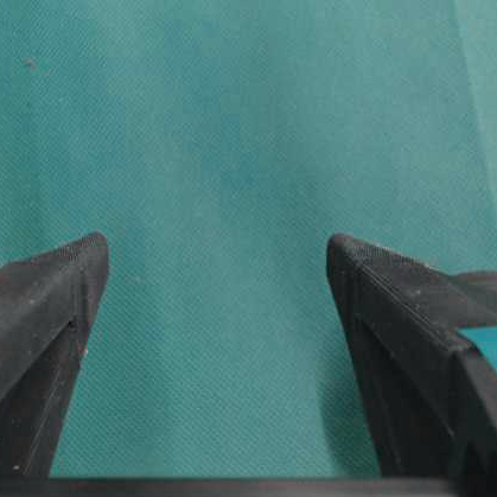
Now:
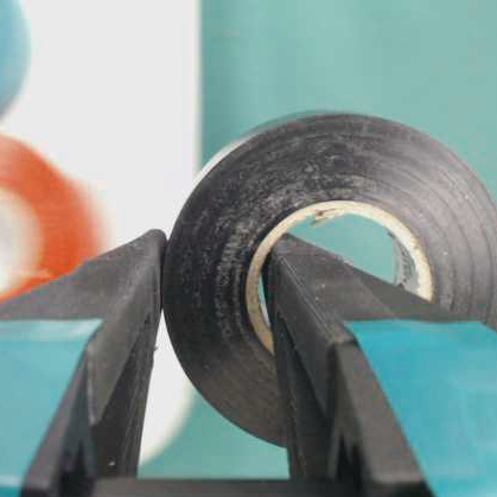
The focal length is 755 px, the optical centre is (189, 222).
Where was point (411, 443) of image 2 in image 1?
on the gripper
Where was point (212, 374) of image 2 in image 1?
moved
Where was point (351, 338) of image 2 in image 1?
on the gripper
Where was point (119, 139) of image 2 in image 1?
out of view
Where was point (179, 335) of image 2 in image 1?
moved
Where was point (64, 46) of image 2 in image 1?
out of view
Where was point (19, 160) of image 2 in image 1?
out of view
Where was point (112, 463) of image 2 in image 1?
on the gripper
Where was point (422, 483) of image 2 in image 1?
on the gripper
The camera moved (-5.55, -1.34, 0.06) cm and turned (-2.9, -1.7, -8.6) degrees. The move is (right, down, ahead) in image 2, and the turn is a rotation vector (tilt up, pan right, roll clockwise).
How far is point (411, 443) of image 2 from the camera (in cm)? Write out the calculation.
In image 1: it moves with the camera, so can't triangulate
Estimated depth ≈ 6.9 cm
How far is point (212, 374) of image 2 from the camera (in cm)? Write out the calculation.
In image 1: it moved, so can't triangulate
Estimated depth ≈ 13.9 cm
